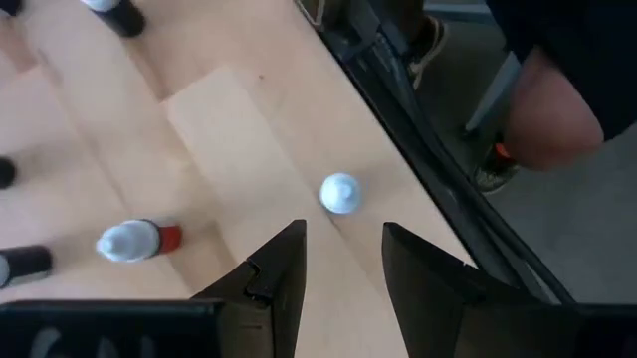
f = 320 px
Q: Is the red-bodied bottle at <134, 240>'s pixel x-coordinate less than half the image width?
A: Yes.
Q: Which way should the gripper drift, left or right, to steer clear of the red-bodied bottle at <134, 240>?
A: Right.
